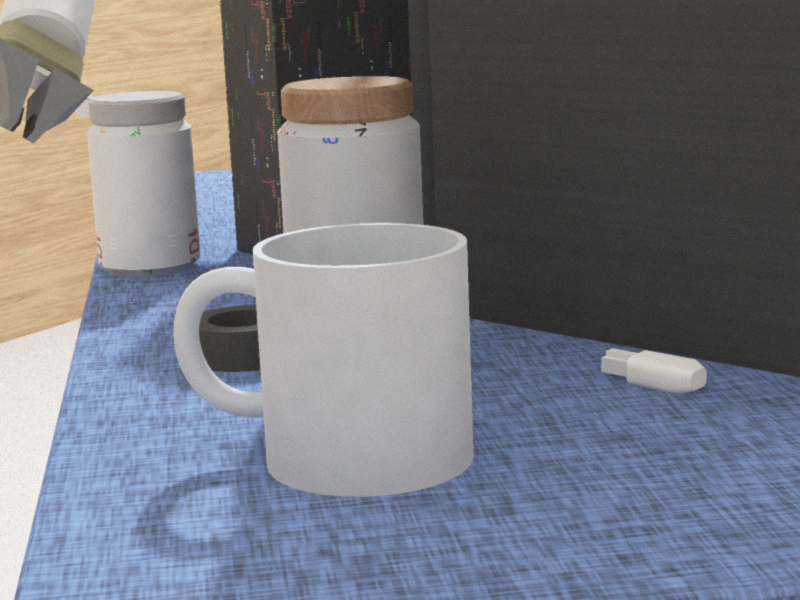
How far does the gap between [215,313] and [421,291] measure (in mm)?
224

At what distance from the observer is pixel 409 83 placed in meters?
0.660

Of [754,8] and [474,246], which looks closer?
[754,8]

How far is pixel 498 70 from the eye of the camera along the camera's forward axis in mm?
726

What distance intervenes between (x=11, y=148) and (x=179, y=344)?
3970mm

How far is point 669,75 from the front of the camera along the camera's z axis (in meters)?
0.663

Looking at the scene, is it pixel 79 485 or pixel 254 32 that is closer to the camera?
pixel 79 485

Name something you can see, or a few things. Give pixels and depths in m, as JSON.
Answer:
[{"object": "mug", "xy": [350, 356], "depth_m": 0.522}]

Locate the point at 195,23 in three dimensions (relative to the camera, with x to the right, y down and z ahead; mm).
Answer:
(-676, -915, 4962)

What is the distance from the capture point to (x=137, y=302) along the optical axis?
0.835 metres

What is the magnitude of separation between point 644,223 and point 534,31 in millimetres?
105

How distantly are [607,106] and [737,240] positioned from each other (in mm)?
88

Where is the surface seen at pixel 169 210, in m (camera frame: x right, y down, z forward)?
(-0.136, -0.053, 0.887)

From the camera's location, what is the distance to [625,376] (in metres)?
0.651

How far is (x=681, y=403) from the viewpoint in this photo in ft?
2.042

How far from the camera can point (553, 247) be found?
72.6 cm

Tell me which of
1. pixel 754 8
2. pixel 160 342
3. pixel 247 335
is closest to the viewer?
pixel 754 8

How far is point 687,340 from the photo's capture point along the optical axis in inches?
26.98
